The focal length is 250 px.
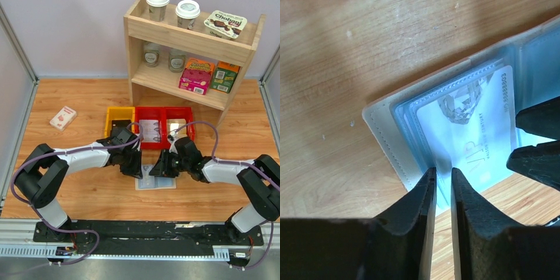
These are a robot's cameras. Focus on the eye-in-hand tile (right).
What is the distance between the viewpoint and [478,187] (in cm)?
17.0

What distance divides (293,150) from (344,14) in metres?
0.07

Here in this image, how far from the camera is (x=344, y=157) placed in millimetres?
135

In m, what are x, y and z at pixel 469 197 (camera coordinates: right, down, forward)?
(0.019, 0.022, 0.095)

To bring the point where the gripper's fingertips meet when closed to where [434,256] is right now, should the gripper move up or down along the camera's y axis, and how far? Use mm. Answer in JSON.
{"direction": "down", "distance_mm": 82}

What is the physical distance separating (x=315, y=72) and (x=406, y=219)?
0.07 metres

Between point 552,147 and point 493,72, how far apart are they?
0.05 metres

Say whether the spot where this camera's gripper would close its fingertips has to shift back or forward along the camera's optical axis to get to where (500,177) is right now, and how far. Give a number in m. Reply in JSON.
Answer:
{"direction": "forward", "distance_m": 0.024}

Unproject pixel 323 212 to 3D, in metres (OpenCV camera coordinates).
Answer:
(-0.055, 0.041, 0.149)

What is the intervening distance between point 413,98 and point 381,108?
0.02 metres

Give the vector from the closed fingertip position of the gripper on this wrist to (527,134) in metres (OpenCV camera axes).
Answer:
(0.057, -0.023, 0.012)

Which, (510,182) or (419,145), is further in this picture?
(510,182)

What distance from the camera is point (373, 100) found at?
4.91 inches

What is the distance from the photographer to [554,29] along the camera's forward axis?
13.1 centimetres

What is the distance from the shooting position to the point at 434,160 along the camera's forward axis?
143mm

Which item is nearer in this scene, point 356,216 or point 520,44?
point 520,44

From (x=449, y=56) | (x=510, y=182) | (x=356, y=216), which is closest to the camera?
(x=449, y=56)

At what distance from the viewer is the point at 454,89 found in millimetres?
123

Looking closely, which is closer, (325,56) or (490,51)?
(325,56)

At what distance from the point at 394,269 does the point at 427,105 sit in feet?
0.29

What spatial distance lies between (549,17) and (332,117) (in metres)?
0.13

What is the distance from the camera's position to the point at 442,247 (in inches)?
8.43

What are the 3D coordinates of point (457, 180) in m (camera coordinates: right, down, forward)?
(0.018, 0.019, 0.118)

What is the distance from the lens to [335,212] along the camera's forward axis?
6.00 inches

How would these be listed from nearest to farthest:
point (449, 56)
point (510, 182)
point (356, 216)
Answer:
point (449, 56)
point (356, 216)
point (510, 182)

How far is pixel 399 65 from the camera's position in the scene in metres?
0.12

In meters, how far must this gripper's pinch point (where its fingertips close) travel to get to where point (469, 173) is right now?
0.02
